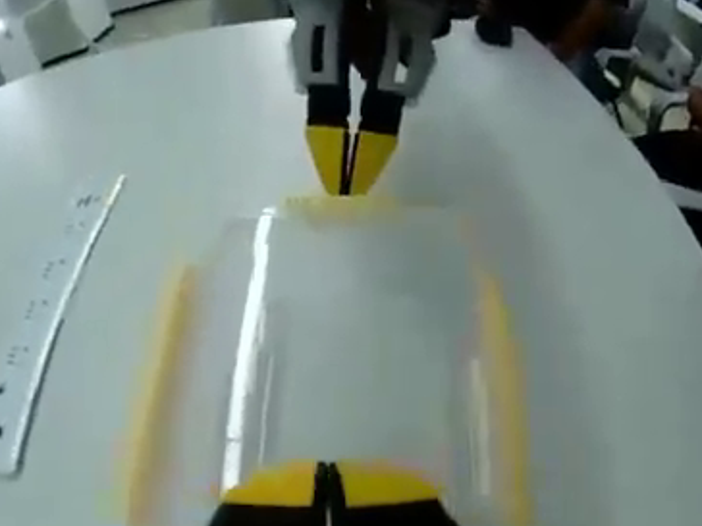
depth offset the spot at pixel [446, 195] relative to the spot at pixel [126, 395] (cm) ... 11.0
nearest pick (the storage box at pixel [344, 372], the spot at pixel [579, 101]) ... storage box at pixel [344, 372]
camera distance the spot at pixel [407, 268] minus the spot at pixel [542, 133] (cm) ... -11.4
